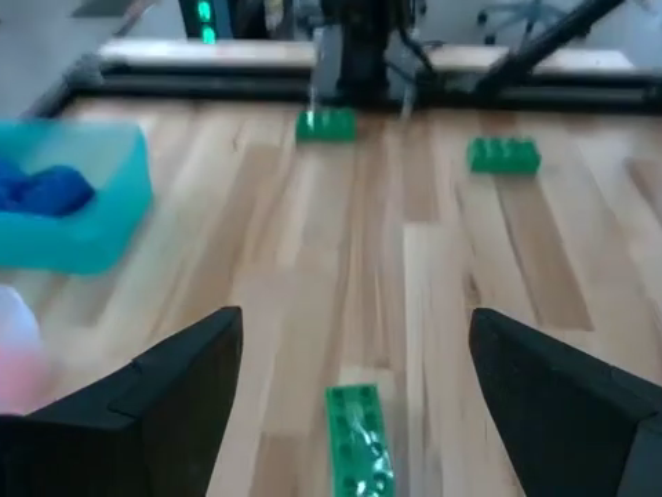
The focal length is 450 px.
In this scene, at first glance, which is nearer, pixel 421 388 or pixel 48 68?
pixel 421 388

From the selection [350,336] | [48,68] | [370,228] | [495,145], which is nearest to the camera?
[350,336]

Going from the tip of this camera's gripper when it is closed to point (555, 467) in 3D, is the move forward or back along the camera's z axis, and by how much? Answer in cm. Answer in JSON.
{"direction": "back", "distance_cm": 3.3}

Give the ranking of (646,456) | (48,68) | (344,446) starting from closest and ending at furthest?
(646,456)
(344,446)
(48,68)

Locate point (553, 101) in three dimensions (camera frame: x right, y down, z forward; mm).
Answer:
(254, -167, 511)

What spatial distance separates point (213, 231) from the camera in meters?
0.38

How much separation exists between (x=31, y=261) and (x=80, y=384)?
4.73 inches

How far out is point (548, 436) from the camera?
78mm

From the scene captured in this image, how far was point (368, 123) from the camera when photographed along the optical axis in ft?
1.65

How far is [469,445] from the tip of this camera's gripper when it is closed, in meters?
0.19

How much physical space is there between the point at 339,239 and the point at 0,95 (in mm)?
2776

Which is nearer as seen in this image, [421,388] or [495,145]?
[421,388]

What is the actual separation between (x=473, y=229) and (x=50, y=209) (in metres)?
0.35

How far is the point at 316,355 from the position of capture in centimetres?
29.9

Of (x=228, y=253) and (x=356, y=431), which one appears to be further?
(x=228, y=253)

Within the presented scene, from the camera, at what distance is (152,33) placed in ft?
9.54

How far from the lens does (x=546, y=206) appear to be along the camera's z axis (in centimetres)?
40.1

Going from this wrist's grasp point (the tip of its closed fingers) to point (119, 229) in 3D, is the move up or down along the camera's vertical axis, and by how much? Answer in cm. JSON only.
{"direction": "up", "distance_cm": 3.5}

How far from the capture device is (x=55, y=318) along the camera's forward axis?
321 mm

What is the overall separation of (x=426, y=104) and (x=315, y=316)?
322 millimetres

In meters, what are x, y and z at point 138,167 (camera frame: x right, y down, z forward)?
(-0.163, -0.068, 0.376)

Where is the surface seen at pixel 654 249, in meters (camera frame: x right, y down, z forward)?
(0.261, 0.001, 0.361)

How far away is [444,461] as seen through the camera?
0.819ft

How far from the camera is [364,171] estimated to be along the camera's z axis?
1.446ft

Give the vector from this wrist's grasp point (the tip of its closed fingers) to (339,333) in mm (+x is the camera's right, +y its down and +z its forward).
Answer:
(-2, 39, 200)

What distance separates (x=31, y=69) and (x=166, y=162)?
2811 millimetres

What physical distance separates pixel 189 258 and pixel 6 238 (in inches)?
5.10
